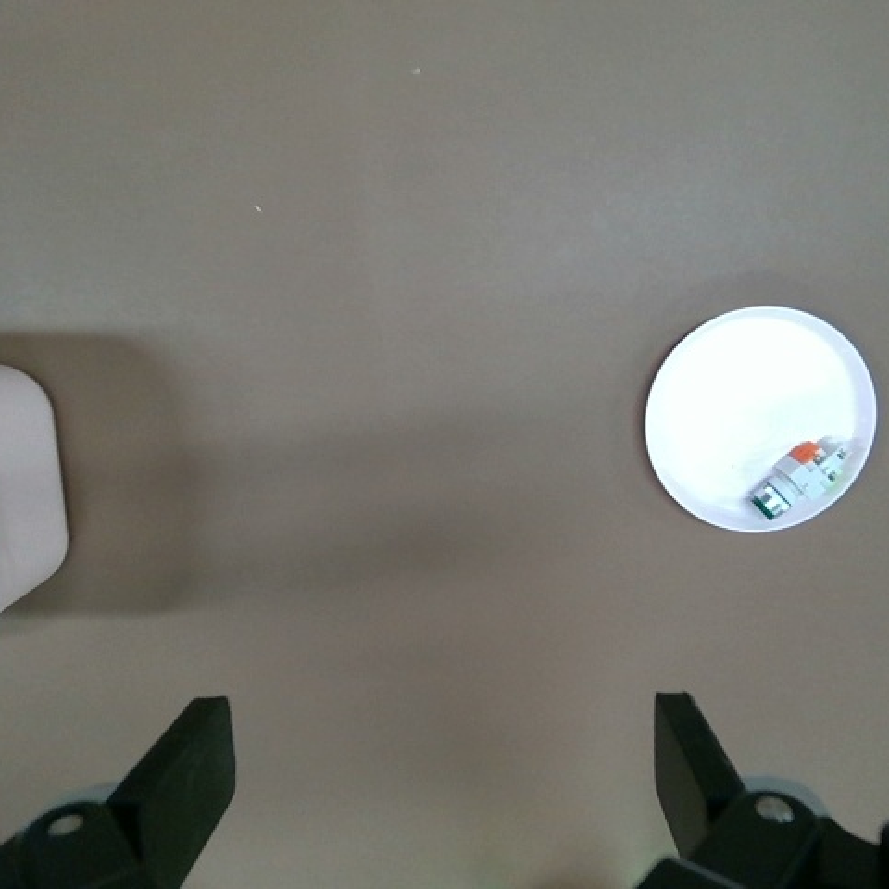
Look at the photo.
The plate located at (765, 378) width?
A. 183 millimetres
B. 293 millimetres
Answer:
A. 183 millimetres
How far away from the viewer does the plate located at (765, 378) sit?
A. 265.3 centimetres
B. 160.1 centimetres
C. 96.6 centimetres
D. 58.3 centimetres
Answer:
D. 58.3 centimetres
